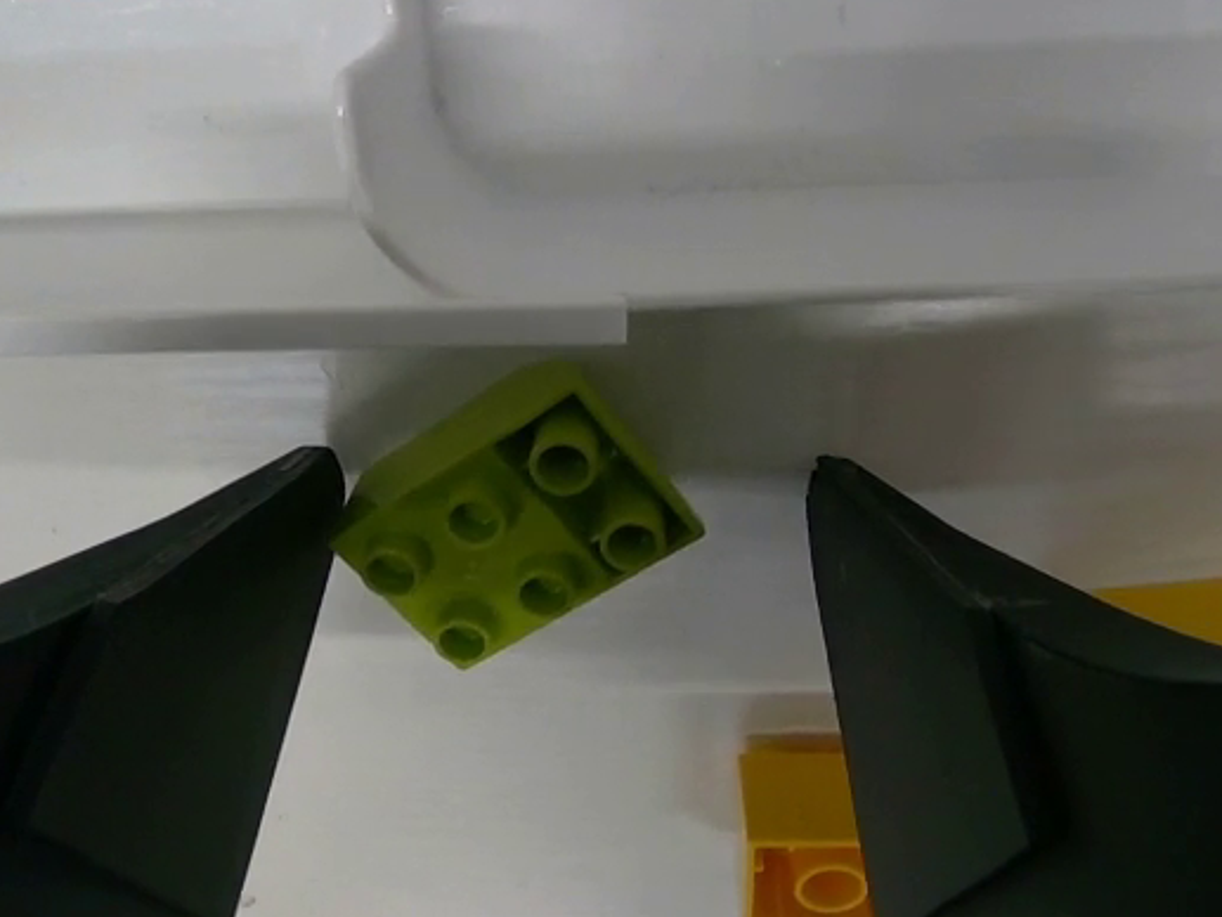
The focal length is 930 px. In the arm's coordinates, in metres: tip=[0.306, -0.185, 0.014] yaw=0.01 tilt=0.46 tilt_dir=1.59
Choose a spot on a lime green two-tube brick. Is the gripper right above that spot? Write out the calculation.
Lime green two-tube brick: pixel (530, 502)
Spot straight below the gripper: (562, 474)
Gap right in the picture ≈ -0.004 m
Gap up in the picture ≈ 0.004 m
Picture right, in the arm's axes = (cos(yaw), sin(yaw)) = (cos(0.01), sin(0.01)) = (1.000, 0.010)
Picture up, in the arm's axes = (-sin(yaw), cos(yaw)) = (-0.010, 1.000)
Move = gap right · picture right + gap up · picture up = -0.004 · (1.000, 0.010) + 0.004 · (-0.010, 1.000) = (-0.004, 0.004) m
Goal = tip + move = (0.306, -0.185) + (-0.004, 0.004) = (0.302, -0.181) m
Distance to move = √((-0.004)² + 0.004²) = 0.006 m
Lined up (within 0.02 m)? 0.006 < 0.02, so yes
